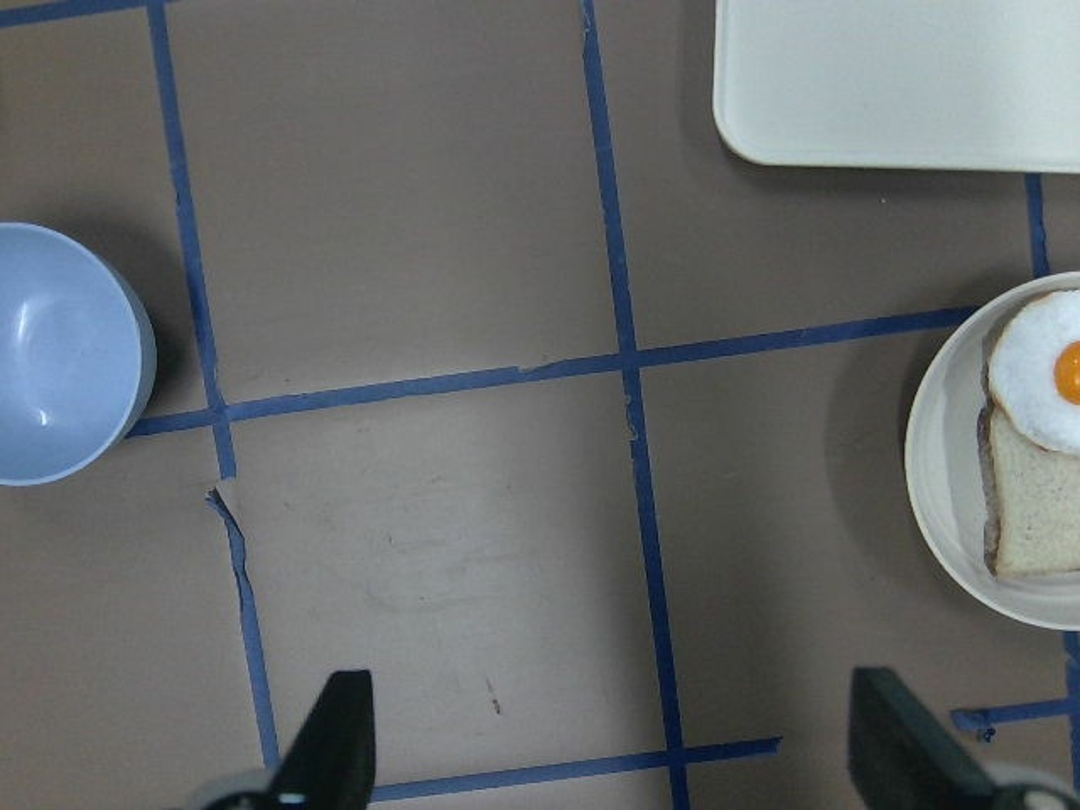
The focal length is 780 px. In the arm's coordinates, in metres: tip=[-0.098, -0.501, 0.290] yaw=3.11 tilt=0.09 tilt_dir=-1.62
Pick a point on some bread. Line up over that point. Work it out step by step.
Bread: pixel (1030, 481)
Going straight down, the gripper lands at: (570, 494)
Error right in the picture ≈ 0.255 m
Error up in the picture ≈ 0.005 m
Picture right, in the arm's axes = (cos(yaw), sin(yaw)) = (cos(3.11), sin(3.11)) = (-1.000, 0.032)
Picture up, in the arm's axes = (-sin(yaw), cos(yaw)) = (-0.032, -1.000)
Move = error right × picture right + error up × picture up = 0.255 × (-1.000, 0.032) + 0.005 × (-0.032, -1.000) = (-0.255, 0.003) m
Target = tip + move = (-0.098, -0.501) + (-0.255, 0.003) = (-0.353, -0.498) m
Length of the move = √((-0.255)² + 0.003²) = 0.255 m
Lined up before moving (within 0.02 m)? 0.255 ≥ 0.02, so no
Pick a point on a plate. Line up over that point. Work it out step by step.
Plate: pixel (947, 496)
Going straight down, the gripper lands at: (570, 494)
Error right in the picture ≈ 0.215 m
Error up in the picture ≈ -0.004 m
Picture right, in the arm's axes = (cos(yaw), sin(yaw)) = (cos(3.11), sin(3.11)) = (-1.000, 0.032)
Picture up, in the arm's axes = (-sin(yaw), cos(yaw)) = (-0.032, -1.000)
Move = error right × picture right + error up × picture up = 0.215 × (-1.000, 0.032) + (-0.004) × (-0.032, -1.000) = (-0.215, 0.011) m
Target = tip + move = (-0.098, -0.501) + (-0.215, 0.011) = (-0.313, -0.490) m
Length of the move = √((-0.215)² + 0.011²) = 0.215 m
Lined up before moving (within 0.02 m)? 0.215 ≥ 0.02, so no
